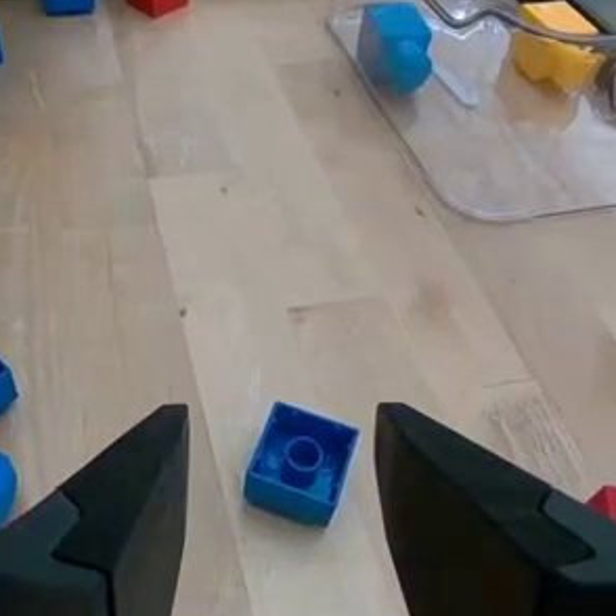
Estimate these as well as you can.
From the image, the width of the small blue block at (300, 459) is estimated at 3.3 centimetres.
